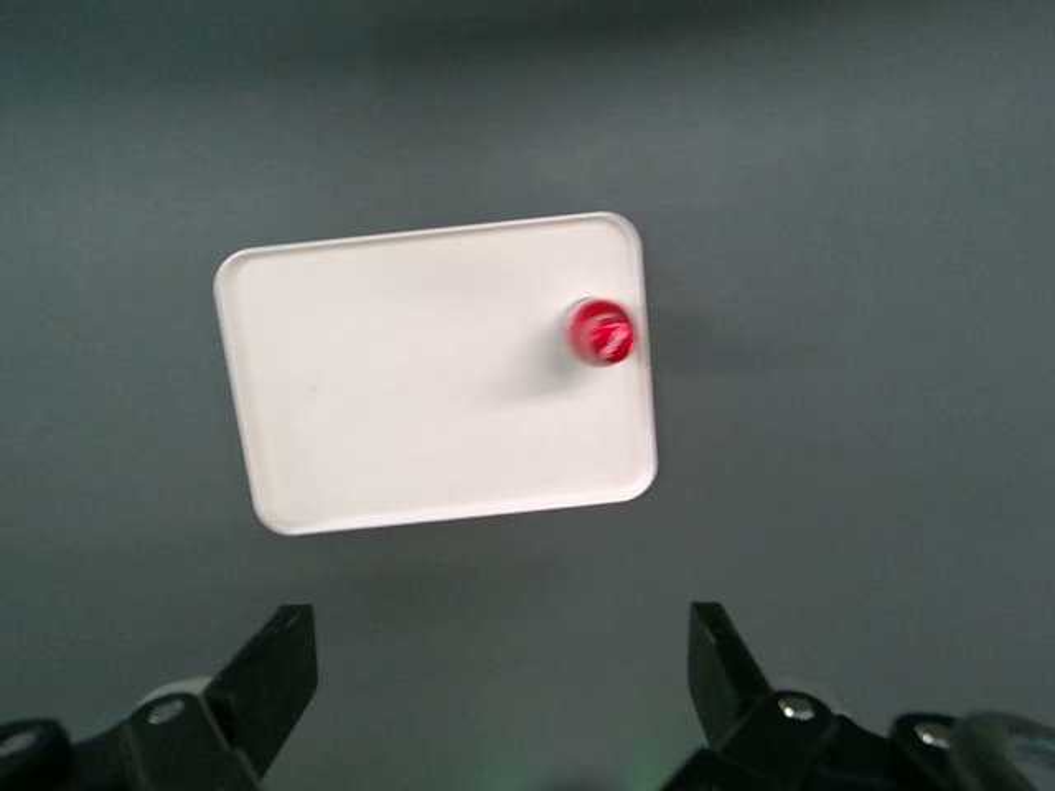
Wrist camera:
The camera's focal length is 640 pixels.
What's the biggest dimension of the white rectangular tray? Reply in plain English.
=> The length of the white rectangular tray is about 385 millimeters.
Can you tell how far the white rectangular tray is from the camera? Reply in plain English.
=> Along the camera's viewing axis, the white rectangular tray is 590 millimeters out.
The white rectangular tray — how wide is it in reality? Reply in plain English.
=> Edge to edge, the white rectangular tray spans 270 millimeters.
